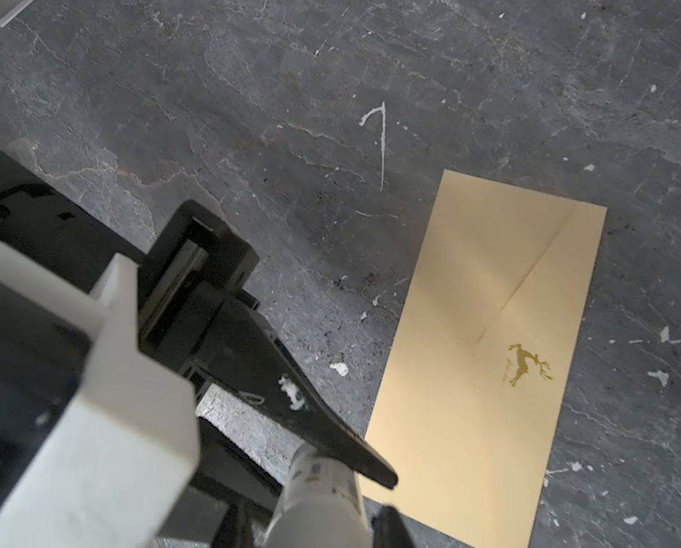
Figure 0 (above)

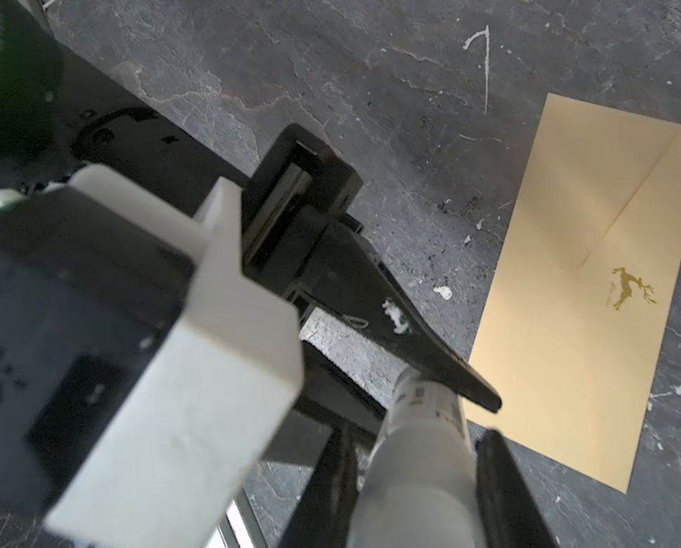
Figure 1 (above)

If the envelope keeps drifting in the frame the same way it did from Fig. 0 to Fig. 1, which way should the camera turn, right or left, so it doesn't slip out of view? Right
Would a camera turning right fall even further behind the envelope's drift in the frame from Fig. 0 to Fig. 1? No
